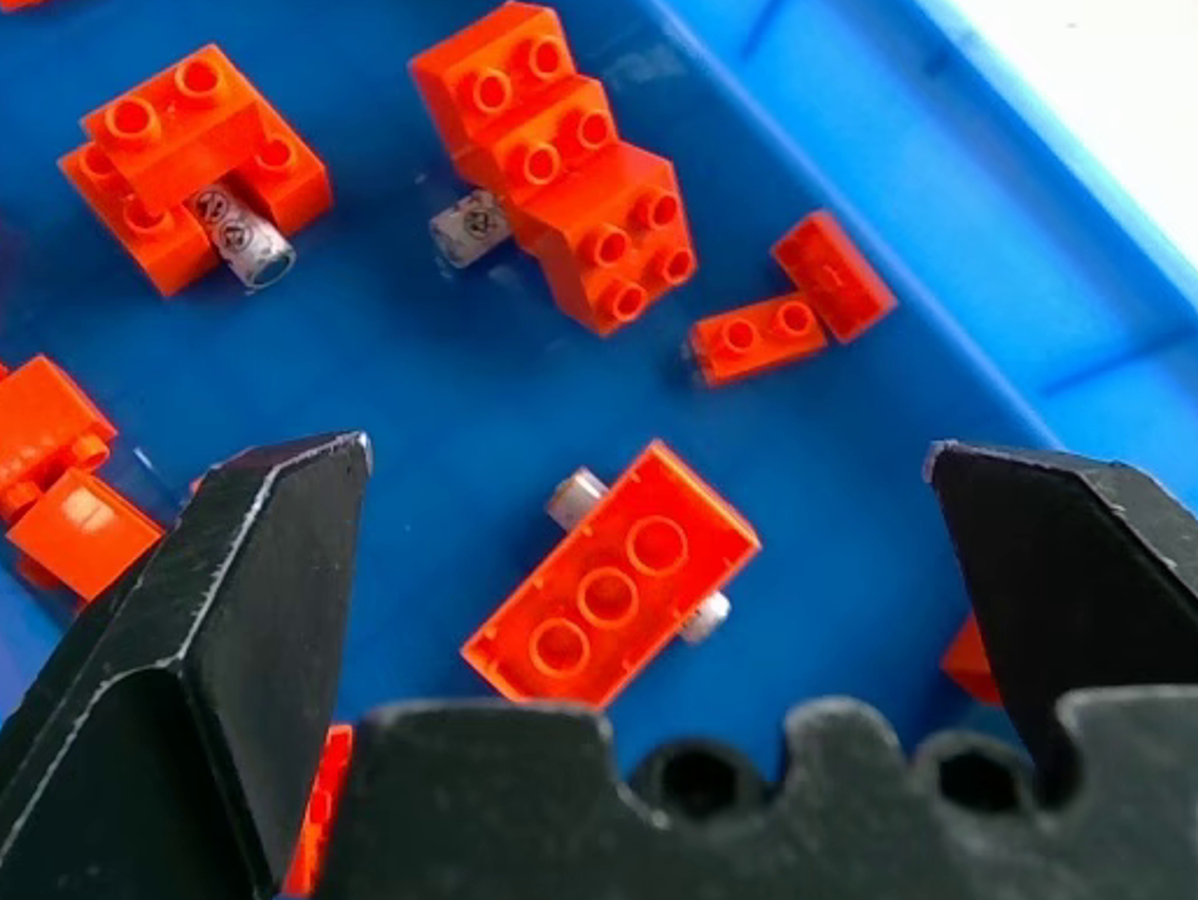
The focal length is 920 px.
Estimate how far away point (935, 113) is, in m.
0.20
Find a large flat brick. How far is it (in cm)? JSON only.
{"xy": [611, 602], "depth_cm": 18.5}
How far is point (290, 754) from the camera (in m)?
0.07
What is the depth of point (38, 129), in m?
0.20
